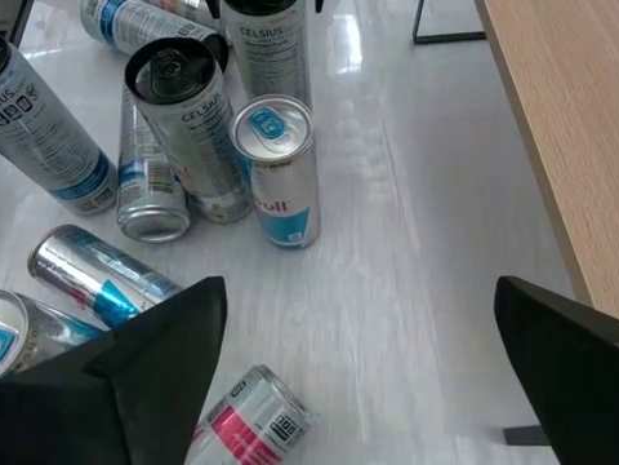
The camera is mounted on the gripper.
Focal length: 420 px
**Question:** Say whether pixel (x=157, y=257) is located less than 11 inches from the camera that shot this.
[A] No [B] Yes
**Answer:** A

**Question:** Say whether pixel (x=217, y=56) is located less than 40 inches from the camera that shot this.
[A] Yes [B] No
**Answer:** A

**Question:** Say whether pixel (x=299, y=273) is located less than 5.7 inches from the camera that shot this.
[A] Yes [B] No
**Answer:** B

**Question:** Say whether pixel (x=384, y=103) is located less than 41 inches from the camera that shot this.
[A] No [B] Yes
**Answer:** B

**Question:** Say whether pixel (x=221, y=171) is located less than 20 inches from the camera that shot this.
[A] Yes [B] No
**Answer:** A

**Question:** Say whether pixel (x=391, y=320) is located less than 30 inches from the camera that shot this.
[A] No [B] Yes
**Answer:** B

